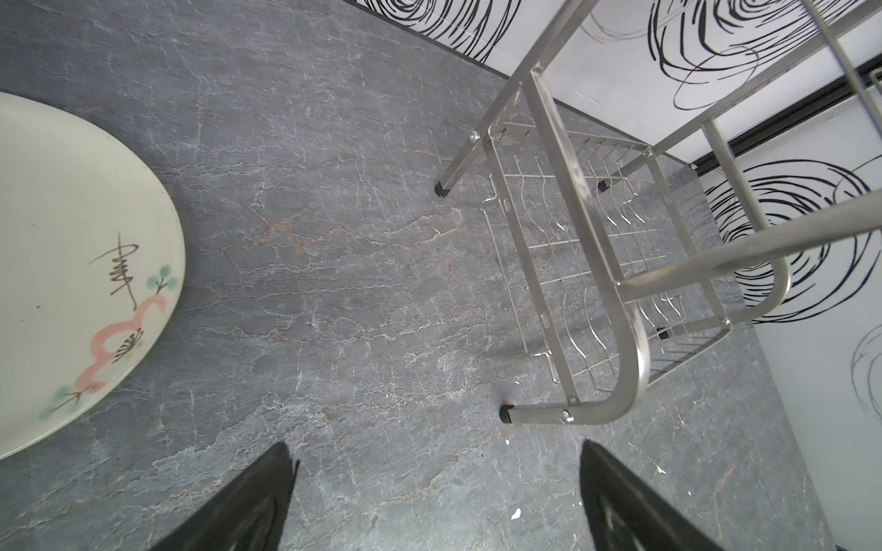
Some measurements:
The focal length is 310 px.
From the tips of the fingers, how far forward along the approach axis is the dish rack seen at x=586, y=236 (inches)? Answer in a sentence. The fingertips would come level with the dish rack seen at x=586, y=236 after a forward move of 4.7 inches.
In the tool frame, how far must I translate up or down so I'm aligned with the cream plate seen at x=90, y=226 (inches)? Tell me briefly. You'd move 1.1 inches up.
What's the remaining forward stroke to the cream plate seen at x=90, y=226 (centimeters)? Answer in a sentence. Only counting the approach direction, the cream plate seen at x=90, y=226 is forward of the fingertip plane by 12.8 centimeters.
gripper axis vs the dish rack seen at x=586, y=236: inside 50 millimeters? No.
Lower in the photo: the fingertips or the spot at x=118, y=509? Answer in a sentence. In the photo, the spot at x=118, y=509 appears lower than the fingertips.
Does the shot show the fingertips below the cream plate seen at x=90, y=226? Yes.
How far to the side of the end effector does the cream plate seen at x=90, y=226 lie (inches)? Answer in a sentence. The sideways correction needed to align the end effector with the cream plate seen at x=90, y=226 is 8.5 inches left.
